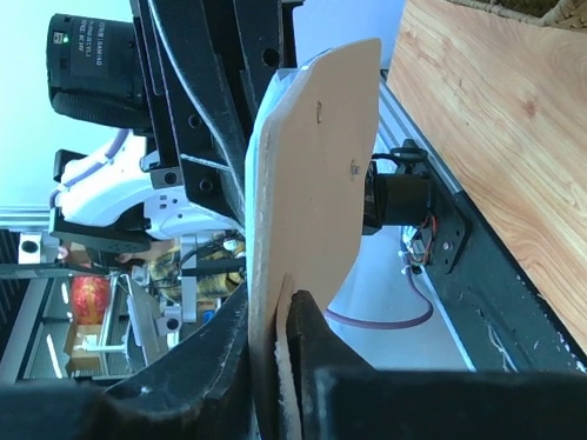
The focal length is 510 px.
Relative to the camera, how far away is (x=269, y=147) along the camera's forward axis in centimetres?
12.2

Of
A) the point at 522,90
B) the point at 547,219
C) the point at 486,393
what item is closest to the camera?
the point at 486,393

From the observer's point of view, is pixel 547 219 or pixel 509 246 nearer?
pixel 547 219

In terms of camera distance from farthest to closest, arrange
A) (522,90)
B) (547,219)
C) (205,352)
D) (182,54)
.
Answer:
(522,90)
(547,219)
(182,54)
(205,352)

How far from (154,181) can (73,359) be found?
438.3 cm

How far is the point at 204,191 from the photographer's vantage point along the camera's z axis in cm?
23.0

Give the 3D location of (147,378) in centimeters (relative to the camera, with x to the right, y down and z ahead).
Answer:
(-2.3, 2.5, 8.0)

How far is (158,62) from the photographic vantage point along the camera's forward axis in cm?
23.2

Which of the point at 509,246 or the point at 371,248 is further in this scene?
the point at 371,248

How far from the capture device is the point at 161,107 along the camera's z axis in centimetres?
23.9

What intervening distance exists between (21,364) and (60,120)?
402.4cm

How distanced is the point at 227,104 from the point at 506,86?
1.163ft

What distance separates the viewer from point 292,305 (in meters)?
0.125

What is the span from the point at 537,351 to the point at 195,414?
42.7cm

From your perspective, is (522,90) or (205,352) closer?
(205,352)

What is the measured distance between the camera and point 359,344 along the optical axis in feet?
2.900

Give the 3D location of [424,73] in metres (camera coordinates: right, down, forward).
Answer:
(0.166, -0.186, 0.643)

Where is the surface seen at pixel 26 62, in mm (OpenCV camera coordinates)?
(-390, -229, 740)

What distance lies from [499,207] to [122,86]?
35.0 cm

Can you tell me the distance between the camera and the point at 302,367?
0.086m

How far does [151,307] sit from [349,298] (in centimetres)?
38.4

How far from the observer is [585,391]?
3.3cm

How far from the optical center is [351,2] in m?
0.750
